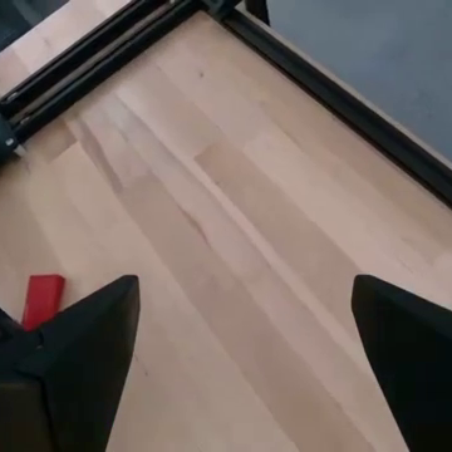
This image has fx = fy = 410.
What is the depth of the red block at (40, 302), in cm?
43.6
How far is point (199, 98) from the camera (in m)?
0.496
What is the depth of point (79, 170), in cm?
49.8
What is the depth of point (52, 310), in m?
0.416
